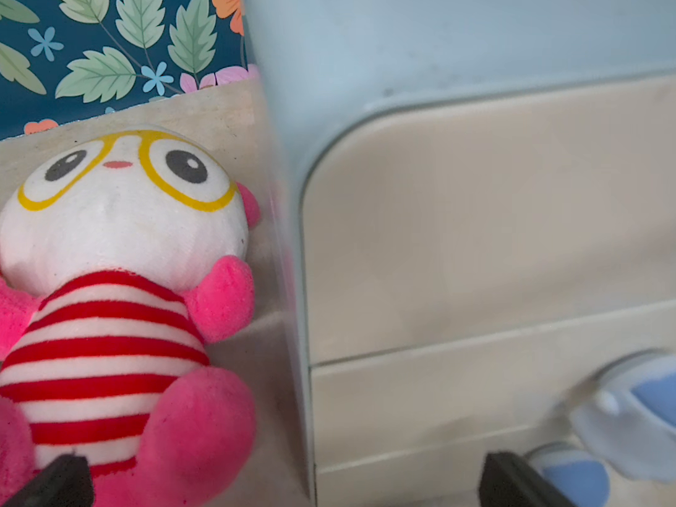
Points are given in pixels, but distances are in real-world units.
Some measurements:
- How far does the spot at x=213, y=18 sit from the spot at x=455, y=314?
- Roughly 42.3 centimetres.
- What's the camera's distance to the spot at x=213, y=18?
- 40.6 centimetres from the camera.
- Which one's further back, the spot at x=159, y=485 or the spot at x=385, y=258?
- The spot at x=159, y=485, by depth.
- Estimate depth: the spot at x=607, y=170.
- That's 7.4 centimetres.
- what is distance of the spot at x=643, y=161 to the camera
- It's roughly 7.4 centimetres from the lens.
- I'd like the distance from the camera to the spot at x=173, y=413.
- 12.6 centimetres or so.
- how far away is the spot at x=455, y=314 from the camera in this shot
- The depth is 9.1 centimetres.
